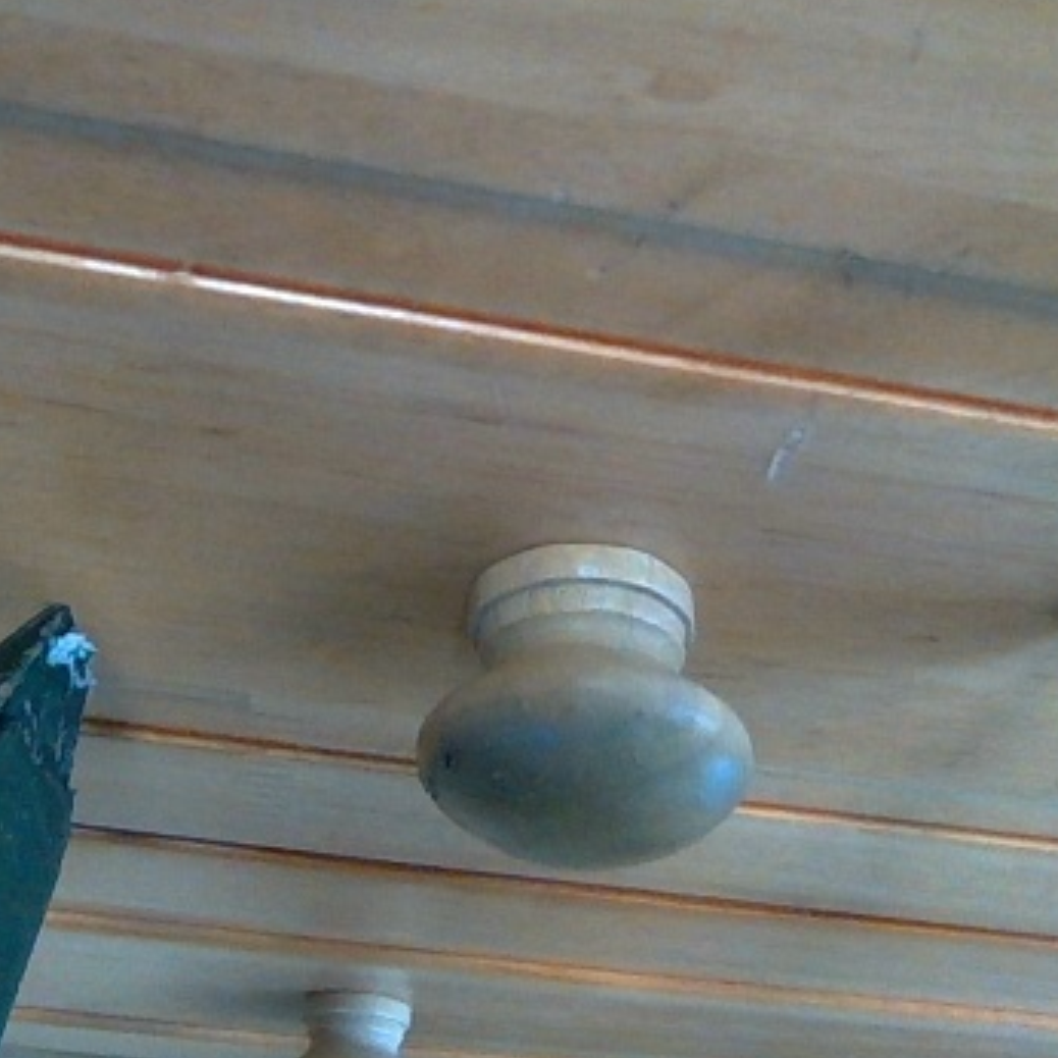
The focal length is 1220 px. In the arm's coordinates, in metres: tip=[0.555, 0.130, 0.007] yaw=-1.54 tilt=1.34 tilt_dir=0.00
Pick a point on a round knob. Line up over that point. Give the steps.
Round knob: at (579, 756)
Where the gripper would land: (559, 633)
Error right in the image ≈ 0.000 m
Error up in the image ≈ -0.014 m
Image right, in the arm's axes = (cos(yaw), sin(yaw)) = (cos(-1.54), sin(-1.54)) = (0.031, -1.000)
Image up, in the arm's axes = (-sin(yaw), cos(yaw)) = (1.000, 0.031)
Move = error right × image right + error up × image up = 0.000 × (0.031, -1.000) + (-0.014) × (1.000, 0.031) = (-0.014, 0.000) m
New position = tip + move = (0.555, 0.130) + (-0.014, 0.000) = (0.541, 0.130) m
Distance to move = √((-0.014)² + 0.000²) = 0.014 m
Already lined up (within 0.02 m)? 0.014 < 0.02, so yes
